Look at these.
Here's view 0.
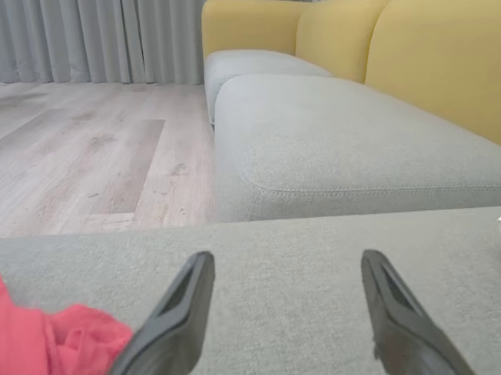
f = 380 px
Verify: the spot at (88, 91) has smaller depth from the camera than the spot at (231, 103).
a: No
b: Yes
a
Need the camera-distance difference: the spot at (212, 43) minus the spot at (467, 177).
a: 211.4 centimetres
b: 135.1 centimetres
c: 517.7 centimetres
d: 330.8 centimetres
a
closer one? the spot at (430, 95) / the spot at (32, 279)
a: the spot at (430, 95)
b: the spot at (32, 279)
b
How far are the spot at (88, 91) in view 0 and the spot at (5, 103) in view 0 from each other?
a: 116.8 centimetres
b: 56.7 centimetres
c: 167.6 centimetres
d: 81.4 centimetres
b
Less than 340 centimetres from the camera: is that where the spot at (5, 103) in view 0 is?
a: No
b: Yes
b
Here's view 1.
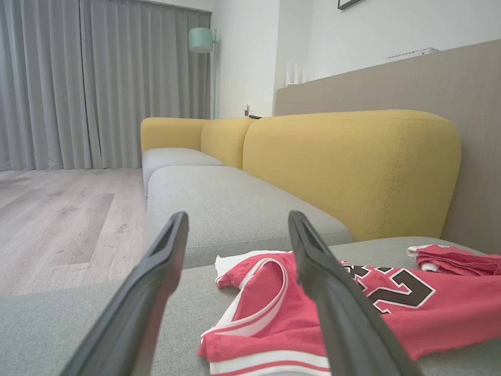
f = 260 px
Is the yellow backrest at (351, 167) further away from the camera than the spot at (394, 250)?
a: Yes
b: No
a
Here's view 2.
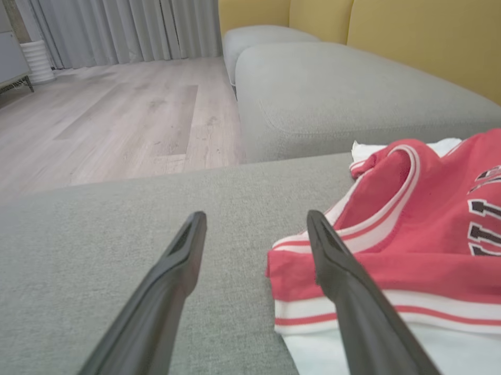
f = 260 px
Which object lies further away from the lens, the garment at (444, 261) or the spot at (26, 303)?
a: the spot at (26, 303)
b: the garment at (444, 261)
a
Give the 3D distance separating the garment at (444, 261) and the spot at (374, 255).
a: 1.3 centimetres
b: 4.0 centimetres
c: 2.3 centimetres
b
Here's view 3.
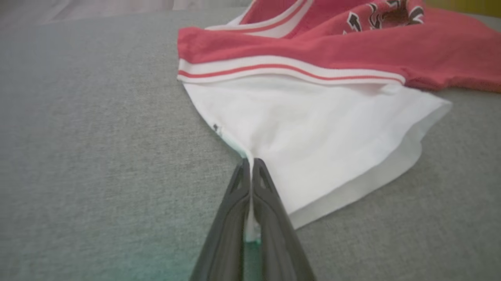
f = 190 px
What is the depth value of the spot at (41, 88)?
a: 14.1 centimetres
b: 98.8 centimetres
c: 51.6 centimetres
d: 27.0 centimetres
a
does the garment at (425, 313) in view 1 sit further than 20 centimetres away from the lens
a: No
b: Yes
b
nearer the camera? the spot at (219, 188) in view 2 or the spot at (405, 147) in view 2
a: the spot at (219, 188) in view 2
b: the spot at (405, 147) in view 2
b
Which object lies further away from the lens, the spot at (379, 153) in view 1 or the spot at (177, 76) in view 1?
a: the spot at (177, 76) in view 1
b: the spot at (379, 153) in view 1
a
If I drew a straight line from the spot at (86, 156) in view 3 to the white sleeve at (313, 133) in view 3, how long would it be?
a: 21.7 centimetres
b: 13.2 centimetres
b
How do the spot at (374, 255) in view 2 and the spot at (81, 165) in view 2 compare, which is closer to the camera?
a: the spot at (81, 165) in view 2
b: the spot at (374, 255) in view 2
b
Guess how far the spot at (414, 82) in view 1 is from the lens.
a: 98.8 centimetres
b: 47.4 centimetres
a
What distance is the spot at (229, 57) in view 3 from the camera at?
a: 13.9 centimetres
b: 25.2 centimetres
a
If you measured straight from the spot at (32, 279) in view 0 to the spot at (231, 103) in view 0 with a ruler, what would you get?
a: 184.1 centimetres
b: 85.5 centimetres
b
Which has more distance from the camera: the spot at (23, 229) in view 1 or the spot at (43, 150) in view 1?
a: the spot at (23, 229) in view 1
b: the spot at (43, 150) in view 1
b
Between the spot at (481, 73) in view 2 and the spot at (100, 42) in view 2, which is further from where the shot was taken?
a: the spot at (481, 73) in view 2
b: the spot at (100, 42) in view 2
b
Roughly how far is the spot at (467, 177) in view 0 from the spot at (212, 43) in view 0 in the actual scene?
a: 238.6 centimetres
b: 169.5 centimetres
a
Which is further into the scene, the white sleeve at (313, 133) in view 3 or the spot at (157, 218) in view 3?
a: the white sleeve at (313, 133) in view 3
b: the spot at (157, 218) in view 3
a
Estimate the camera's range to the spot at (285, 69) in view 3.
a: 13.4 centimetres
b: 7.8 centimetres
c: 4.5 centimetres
a
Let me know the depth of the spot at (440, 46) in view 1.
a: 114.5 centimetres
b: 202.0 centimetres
a
